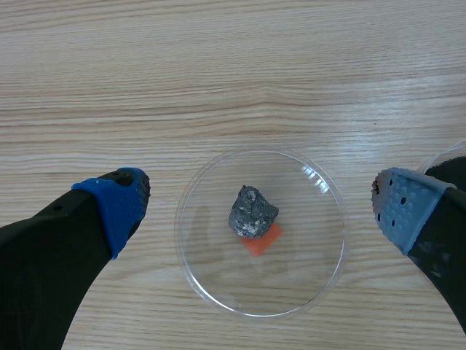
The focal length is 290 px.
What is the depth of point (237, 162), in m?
0.177
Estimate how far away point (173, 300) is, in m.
0.164
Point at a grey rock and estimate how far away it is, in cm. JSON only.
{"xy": [253, 215], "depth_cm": 14.9}
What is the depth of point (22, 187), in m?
0.191
